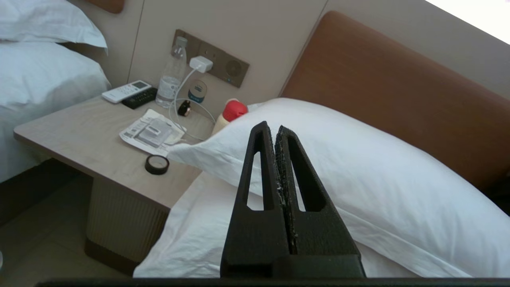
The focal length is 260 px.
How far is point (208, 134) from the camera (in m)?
0.909
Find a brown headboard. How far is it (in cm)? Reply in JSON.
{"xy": [360, 75], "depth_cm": 79.6}
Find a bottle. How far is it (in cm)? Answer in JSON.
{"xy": [172, 76], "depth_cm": 90.3}
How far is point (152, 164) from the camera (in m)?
0.642
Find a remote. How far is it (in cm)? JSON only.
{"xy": [116, 95], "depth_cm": 85.0}
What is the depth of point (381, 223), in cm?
48.4
